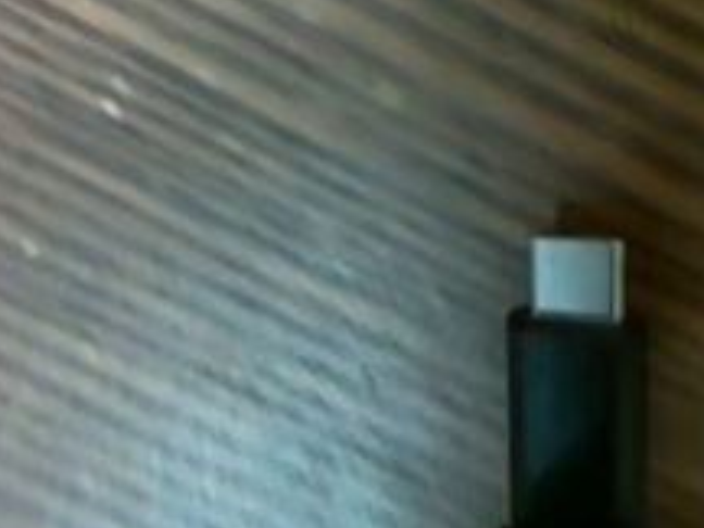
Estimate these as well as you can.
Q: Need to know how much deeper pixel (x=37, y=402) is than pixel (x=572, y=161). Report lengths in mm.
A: Approx. 23 millimeters.
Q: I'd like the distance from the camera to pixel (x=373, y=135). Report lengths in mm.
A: Approx. 95 millimeters.
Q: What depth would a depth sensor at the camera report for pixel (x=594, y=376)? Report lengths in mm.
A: Approx. 88 millimeters.
